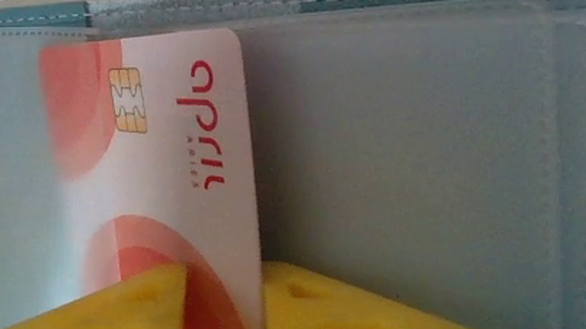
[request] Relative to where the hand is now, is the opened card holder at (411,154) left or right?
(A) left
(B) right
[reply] B
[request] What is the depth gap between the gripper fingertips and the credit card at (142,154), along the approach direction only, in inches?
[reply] 0.4 inches
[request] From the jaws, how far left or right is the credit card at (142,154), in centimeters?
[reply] left 1.3 centimeters
